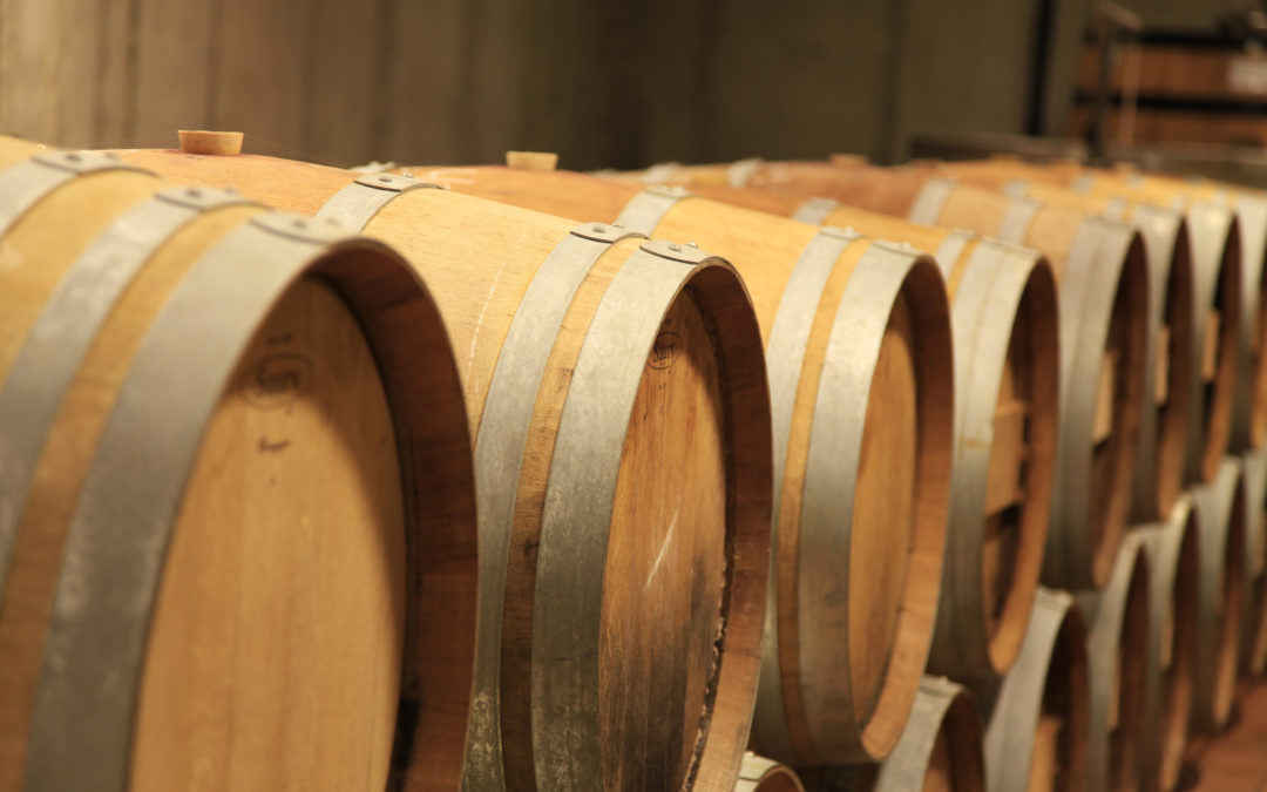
Prompt: Given the wine barrel at column 589, row 474 and the oak barrel at column 819, row 472, return the one farther from the camera.
Response: The oak barrel

Prompt: Quick check: width of the wine barrel at column 589, row 474? (Unit: feet)
Response: Roughly 2.1 feet

Prompt: How far is the wine barrel at column 589, row 474 away from the oak barrel at column 819, row 472? (Unit: feet)
Response: Roughly 1.7 feet

